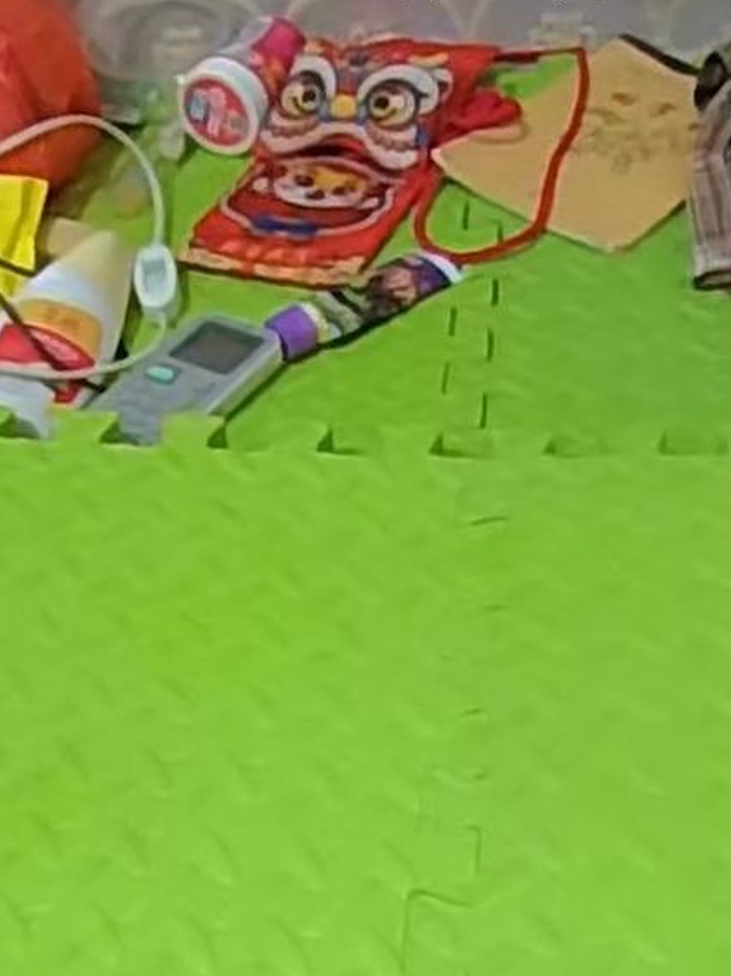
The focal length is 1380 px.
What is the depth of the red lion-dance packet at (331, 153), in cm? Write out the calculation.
Endpoints: (180, 111), (521, 111)
Physical size ~ 19.3 cm
Size in pixels = 521 - 180 = 341 px
Distance = focal length * physical size / size in pixels = 1380 * 19.3 / 341 = 78.1 cm
